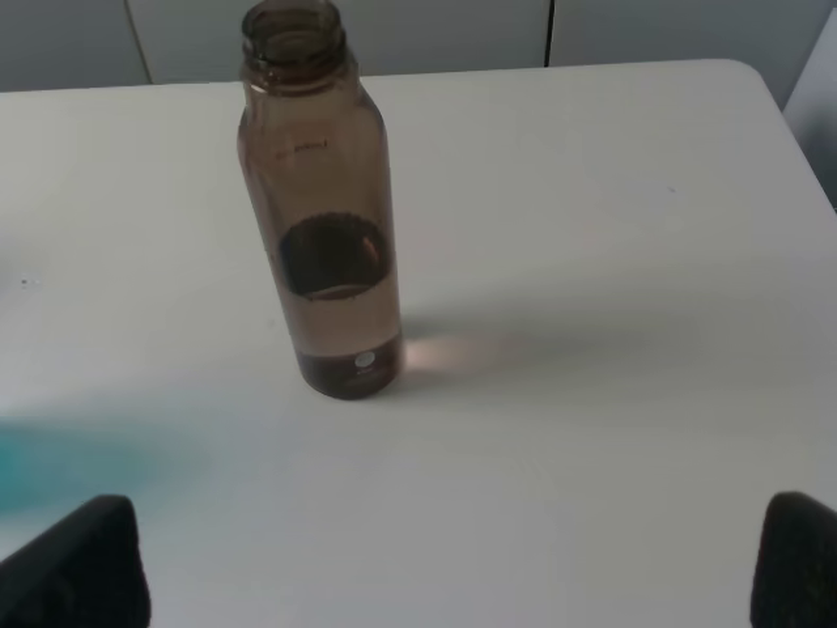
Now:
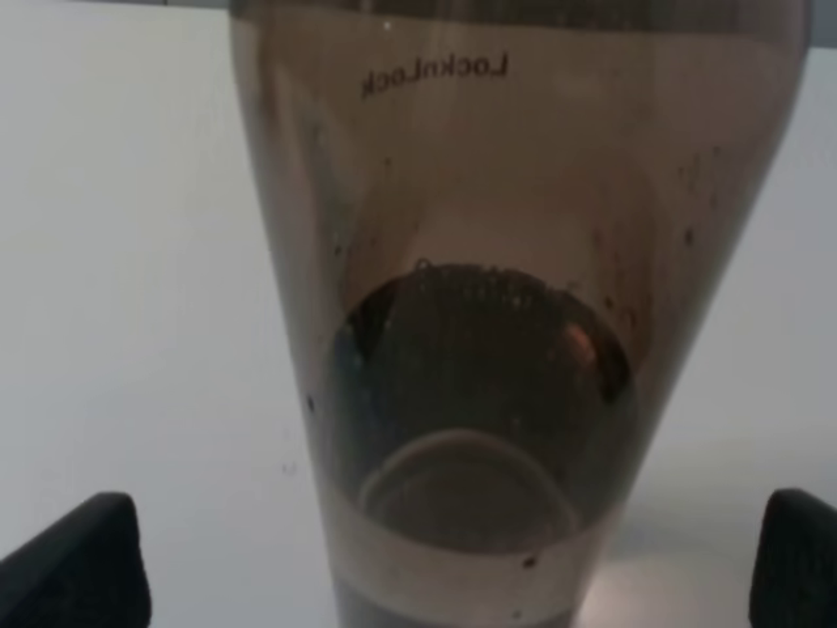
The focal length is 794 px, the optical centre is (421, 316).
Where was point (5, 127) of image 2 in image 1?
[65, 157]
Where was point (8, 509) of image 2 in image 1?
[126, 341]
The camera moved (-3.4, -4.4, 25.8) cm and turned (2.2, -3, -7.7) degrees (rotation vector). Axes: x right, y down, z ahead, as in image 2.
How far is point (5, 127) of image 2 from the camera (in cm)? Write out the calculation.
Match in image 1: (65, 157)
Lens distortion: small
Corrected for the turn = (65, 157) rotated by (-2.2, 3, 7.7) degrees = (138, 149)
Parallax in x = 138 - 5 = 133 px
Pixels from centre = 138 - 421 = -283 px
Depth = (focal length × move right - pixels from centre × move ahead) / parallax = (794 × (-3.4) - (-283) × 25.8) / 133 = (-2699.6 - (-7301.4)) / 133 = 4601.8 / 133 = 34.6 cm
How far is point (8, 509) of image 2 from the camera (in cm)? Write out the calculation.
Match in image 1: (126, 341)
Lens distortion: small
Corrected for the turn = (126, 341) rotated by (-2.2, 3, 7.7) degrees = (169, 334)
Parallax in y = 334 - 509 = -175 px
Pixels from centre = 334 - 316 = 18 px
Depth = (focal length × move down - pixels from centre × move ahead) / parallax = (794 × (-4.4) - 18 × 25.8) / (-175) = (-3493.6 - 464.4) / (-175) = -3958 / (-175) = 22.6 cm
